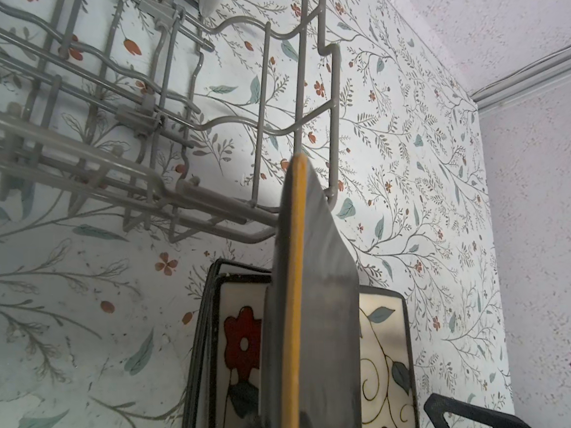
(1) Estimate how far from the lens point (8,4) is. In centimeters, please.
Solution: 18.9 centimeters.
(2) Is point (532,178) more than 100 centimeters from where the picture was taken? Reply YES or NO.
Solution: NO.
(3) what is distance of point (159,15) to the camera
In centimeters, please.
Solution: 24.7 centimeters.
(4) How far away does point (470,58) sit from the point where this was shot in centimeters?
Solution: 70.9 centimeters.
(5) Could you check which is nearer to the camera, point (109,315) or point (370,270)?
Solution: Point (109,315).
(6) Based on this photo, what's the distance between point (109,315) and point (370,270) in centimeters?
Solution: 26.2 centimeters.
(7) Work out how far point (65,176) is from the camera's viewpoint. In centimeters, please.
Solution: 18.8 centimeters.
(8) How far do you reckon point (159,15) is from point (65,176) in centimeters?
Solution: 13.2 centimeters.
